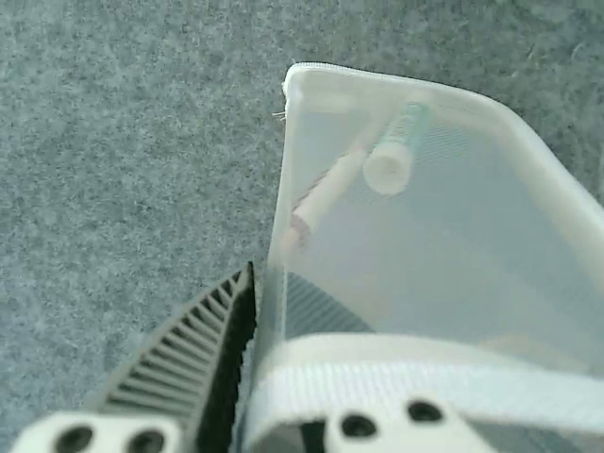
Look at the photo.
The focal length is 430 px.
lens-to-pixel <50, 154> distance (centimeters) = 23.2
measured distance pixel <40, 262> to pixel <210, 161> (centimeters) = 10.8
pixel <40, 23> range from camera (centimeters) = 23.0
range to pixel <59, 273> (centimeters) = 23.5
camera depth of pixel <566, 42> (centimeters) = 24.5
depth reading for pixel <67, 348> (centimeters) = 23.9
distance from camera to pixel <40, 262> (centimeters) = 23.5
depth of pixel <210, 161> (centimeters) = 23.6
